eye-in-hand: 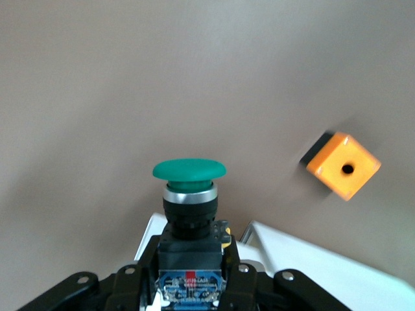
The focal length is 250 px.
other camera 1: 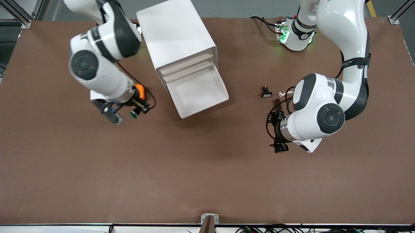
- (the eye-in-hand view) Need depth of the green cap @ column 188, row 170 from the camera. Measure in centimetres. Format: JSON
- {"result_cm": 13.7}
